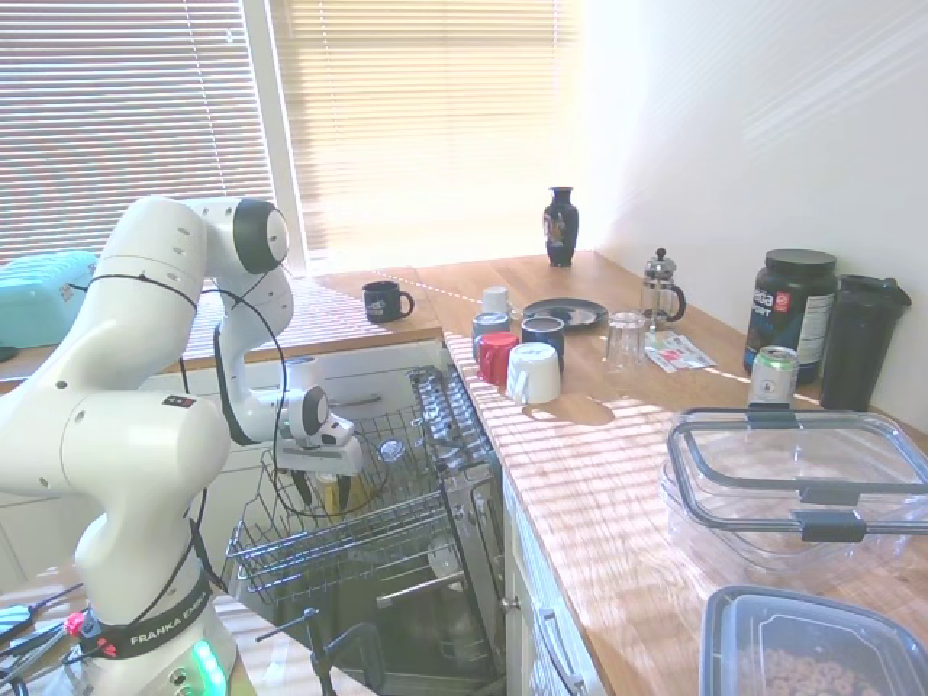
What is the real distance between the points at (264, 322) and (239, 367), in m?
0.122
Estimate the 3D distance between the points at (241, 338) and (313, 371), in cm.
20.8
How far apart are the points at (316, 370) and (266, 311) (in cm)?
25.4
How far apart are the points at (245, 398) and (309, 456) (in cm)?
22.6
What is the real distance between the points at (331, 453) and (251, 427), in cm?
20.1
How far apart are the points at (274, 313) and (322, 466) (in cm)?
41.3
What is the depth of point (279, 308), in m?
0.903
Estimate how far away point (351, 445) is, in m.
1.157
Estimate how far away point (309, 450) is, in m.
1.183
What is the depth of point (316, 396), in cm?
104.7
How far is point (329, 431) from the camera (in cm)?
113.4
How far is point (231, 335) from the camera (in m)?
0.926
